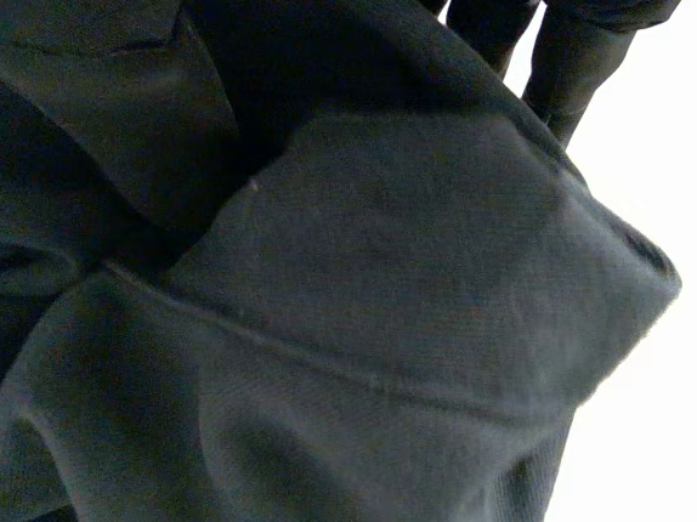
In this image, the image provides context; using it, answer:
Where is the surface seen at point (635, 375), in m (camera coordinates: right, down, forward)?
(0.330, 0.132, 0.552)

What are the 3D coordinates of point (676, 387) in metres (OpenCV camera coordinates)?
(0.374, 0.145, 0.547)

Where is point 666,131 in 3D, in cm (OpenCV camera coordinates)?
(41.1, -16.8, 62.8)

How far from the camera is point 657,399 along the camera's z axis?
1.772 feet

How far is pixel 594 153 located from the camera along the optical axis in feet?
2.037

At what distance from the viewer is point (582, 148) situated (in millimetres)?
622

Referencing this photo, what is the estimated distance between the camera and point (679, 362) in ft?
1.816

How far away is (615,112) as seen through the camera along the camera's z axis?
635 mm

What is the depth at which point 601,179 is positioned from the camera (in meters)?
0.613

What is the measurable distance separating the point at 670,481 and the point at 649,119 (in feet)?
1.446

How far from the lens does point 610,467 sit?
1.722 feet

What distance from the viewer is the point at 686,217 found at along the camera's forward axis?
0.598 meters

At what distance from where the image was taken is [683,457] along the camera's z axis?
1.734ft
